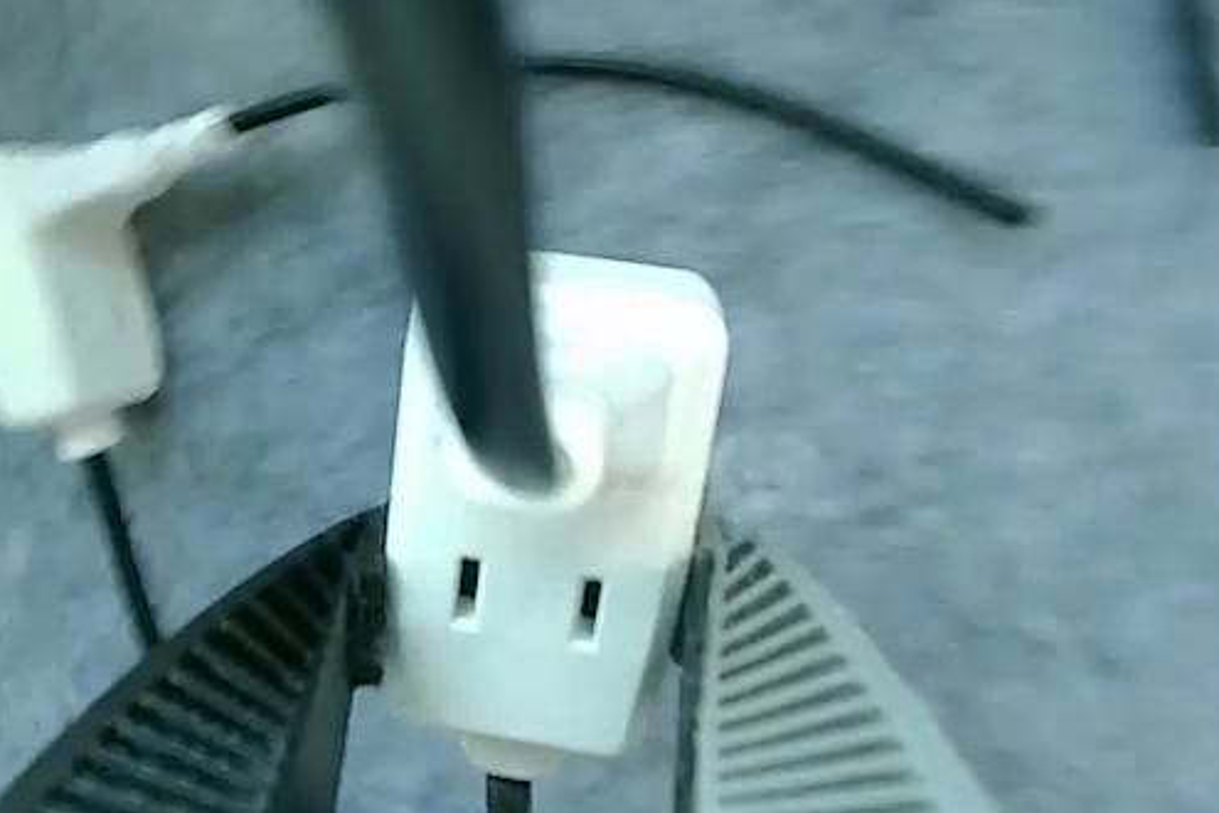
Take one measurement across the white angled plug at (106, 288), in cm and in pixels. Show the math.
Actual size ≈ 4.7 cm
Edges: (80, 143), (127, 405)
Size in the image = √((127 - 80)² + (405 - 143)²) = 266 px
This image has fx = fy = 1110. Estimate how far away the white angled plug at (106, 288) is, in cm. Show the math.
Depth = focal length · actual size / size in the image = 1110 · 4.7 / 266 = 19.6 cm
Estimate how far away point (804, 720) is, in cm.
9.4
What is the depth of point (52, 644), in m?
0.246
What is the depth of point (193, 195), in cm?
21.2
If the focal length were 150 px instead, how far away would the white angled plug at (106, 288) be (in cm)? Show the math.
Depth = focal length · actual size / size in the image = 150 · 4.7 / 266 = 2.7 cm
